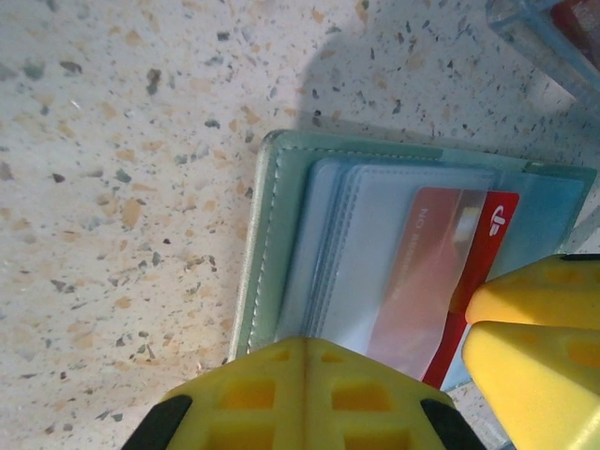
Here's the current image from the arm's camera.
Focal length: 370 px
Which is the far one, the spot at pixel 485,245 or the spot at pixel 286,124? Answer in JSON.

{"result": "spot at pixel 485,245"}

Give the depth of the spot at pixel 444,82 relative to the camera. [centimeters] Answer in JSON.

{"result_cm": 9.8}

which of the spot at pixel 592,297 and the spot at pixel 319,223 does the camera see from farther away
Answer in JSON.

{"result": "spot at pixel 592,297"}

